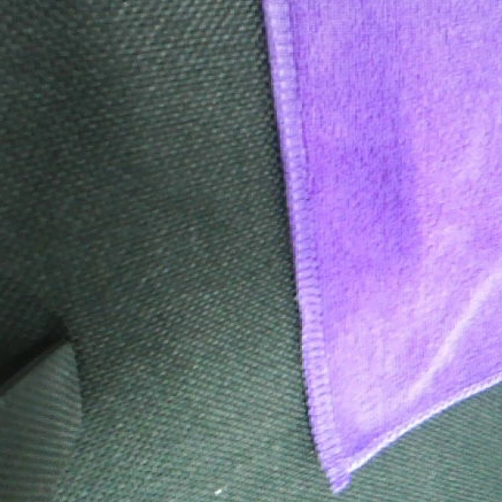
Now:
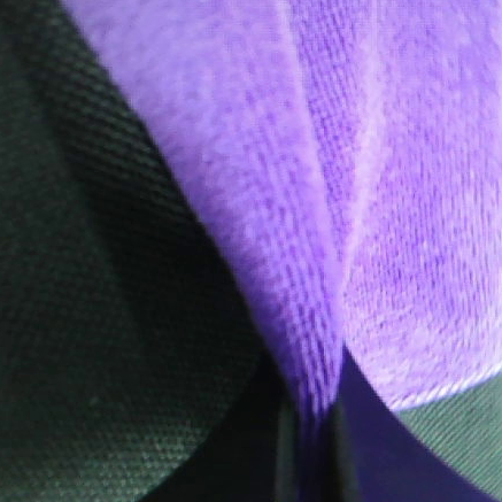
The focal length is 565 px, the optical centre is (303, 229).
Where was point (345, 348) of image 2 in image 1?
moved
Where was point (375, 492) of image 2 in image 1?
on the gripper
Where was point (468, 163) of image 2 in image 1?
out of view
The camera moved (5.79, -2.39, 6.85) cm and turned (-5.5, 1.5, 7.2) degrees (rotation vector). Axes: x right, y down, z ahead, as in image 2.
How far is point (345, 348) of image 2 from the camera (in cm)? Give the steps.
Match in image 1: it moved, so can't triangulate
Depth by eye ≈ 10.7 cm
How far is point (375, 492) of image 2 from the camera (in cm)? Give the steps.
Match in image 1: it moves with the camera, so can't triangulate
Depth by eye ≈ 6.6 cm
